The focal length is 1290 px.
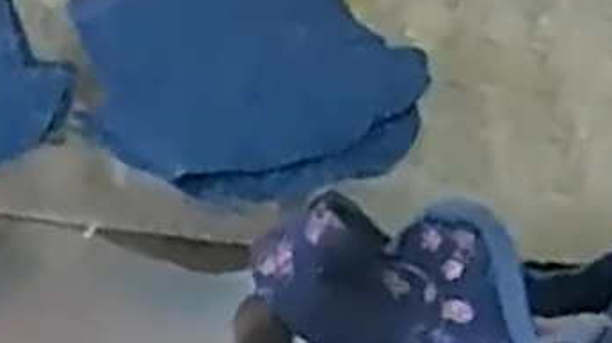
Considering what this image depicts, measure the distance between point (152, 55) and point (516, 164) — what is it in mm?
159

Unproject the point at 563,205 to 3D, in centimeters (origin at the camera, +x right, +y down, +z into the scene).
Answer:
(10.5, 1.4, 53.8)

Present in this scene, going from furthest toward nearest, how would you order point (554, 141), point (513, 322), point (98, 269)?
point (554, 141) → point (98, 269) → point (513, 322)

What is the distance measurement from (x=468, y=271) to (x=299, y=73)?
0.130 metres

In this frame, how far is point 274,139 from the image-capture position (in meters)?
0.505

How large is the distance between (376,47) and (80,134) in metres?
0.140

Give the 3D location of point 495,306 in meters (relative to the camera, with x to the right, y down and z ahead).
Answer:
(0.065, 0.046, 0.448)

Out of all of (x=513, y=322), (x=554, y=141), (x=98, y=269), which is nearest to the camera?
(x=513, y=322)

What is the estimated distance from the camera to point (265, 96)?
523 mm

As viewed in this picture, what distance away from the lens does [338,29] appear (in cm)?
57.8

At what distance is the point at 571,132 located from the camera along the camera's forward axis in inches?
22.38

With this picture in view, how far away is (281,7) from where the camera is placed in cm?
58.6

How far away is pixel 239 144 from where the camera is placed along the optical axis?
499 mm

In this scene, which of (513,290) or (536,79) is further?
(536,79)

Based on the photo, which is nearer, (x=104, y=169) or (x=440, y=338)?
(x=440, y=338)

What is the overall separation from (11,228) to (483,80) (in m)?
0.223

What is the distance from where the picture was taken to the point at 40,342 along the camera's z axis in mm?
475

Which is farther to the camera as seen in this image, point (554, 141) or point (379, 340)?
point (554, 141)

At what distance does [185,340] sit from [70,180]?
8.6 cm

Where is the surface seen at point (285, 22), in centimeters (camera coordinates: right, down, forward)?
(-0.9, -6.6, 57.1)

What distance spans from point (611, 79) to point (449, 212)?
0.621ft

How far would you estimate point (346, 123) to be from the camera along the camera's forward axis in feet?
1.720

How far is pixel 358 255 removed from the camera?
45.9cm
